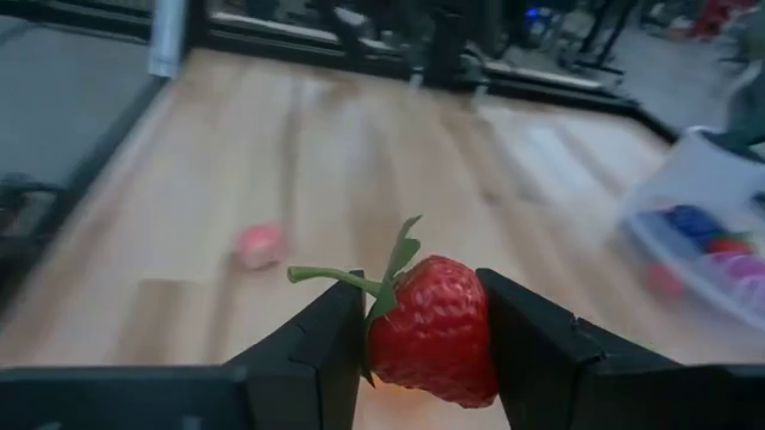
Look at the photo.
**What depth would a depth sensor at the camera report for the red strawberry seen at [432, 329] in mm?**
85 millimeters.

